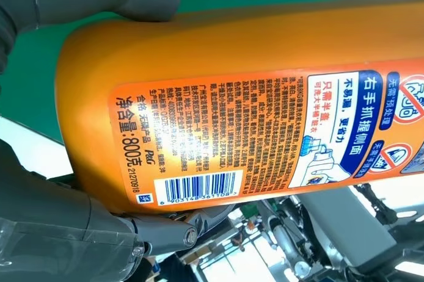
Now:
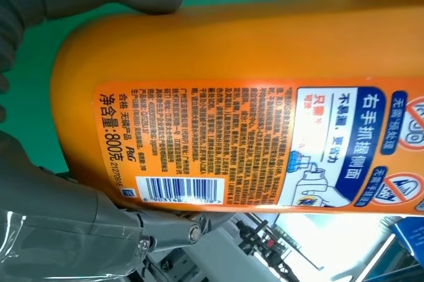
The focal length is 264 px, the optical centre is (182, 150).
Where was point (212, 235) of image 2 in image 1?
hidden
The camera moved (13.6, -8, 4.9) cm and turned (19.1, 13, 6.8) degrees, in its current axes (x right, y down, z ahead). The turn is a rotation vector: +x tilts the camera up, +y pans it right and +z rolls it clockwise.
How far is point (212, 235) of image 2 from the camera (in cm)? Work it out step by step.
Same point in image 1: hidden, so can't triangulate
Estimated depth ≈ 129.2 cm
